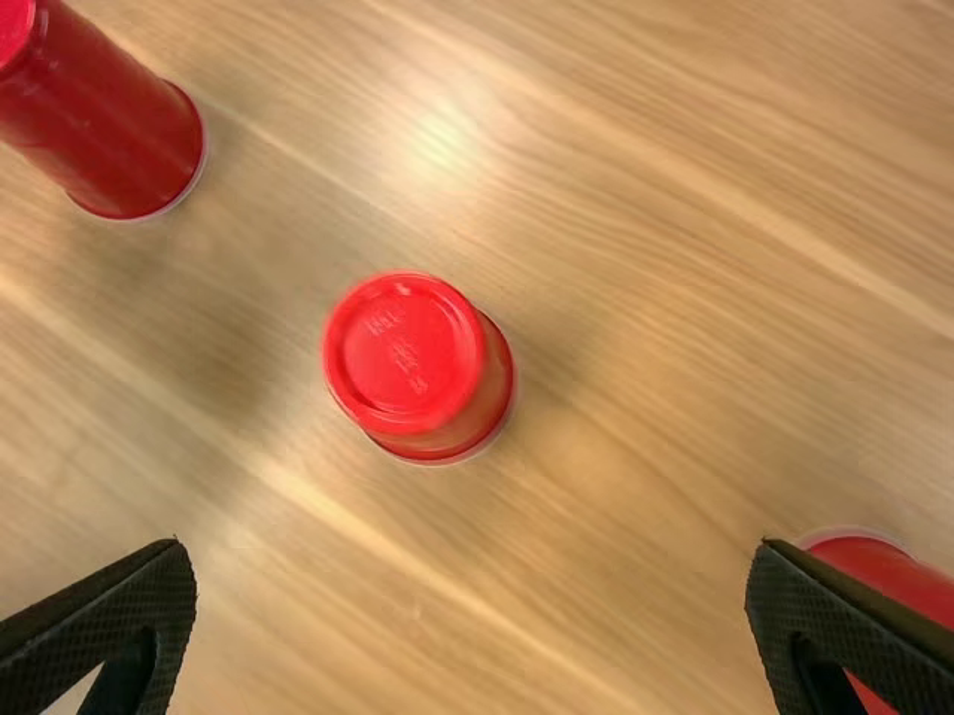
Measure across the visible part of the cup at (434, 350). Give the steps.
Actual size ≈ 6.3 cm
Opposite edges: (359, 426), (476, 309)
Size in the image = √((476 - 359)² + (426 - 309)²) = 165 px
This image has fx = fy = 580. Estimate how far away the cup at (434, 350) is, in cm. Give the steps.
Distance from the camera = focal length × actual size / size in the image = 580 × 6.3 / 165 = 22.1 cm
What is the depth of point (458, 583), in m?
0.317
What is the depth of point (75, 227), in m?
0.350
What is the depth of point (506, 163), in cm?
34.4
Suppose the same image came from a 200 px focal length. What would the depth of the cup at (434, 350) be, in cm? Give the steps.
Distance from the camera = focal length × actual size / size in the image = 200 × 6.3 / 165 = 7.6 cm
